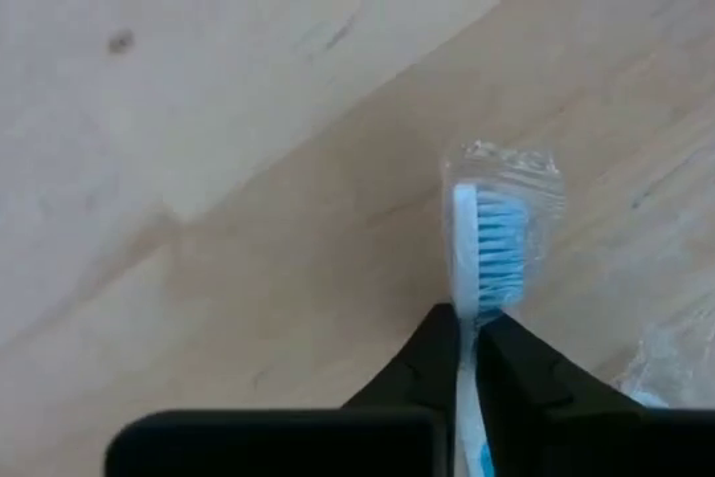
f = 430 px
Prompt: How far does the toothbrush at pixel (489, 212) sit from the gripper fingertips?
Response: Approximately 1.3 inches.

